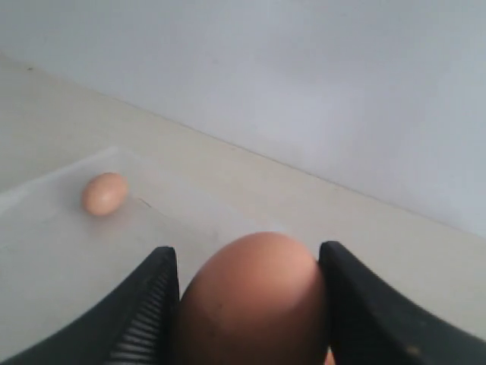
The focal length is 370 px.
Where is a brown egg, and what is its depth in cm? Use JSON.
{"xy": [105, 193], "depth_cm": 40.9}
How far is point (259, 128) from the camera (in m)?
0.548
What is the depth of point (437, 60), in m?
0.392
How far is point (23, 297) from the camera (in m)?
0.341
